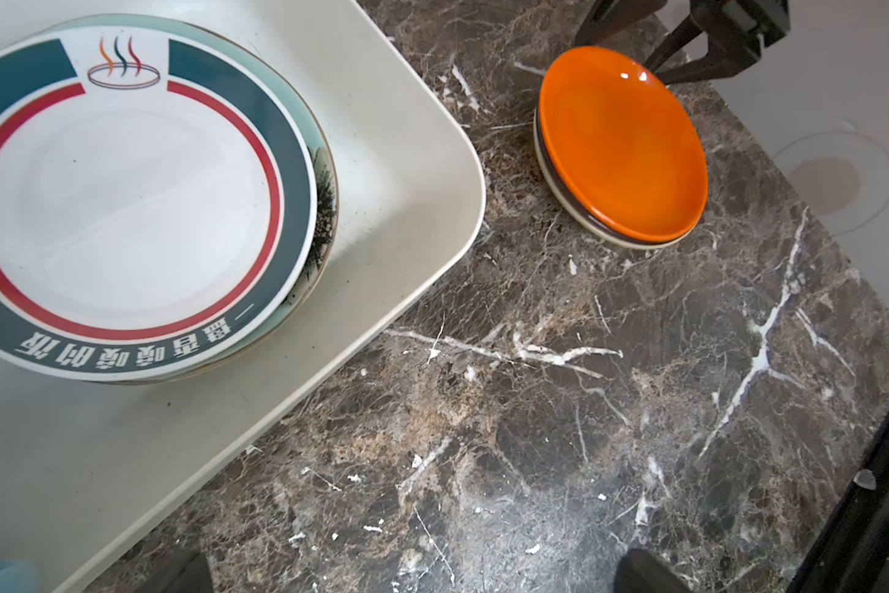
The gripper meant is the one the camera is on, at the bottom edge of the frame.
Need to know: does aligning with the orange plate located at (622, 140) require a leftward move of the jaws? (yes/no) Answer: No.
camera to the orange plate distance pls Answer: 33.2 cm.
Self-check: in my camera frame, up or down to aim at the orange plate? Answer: Up.
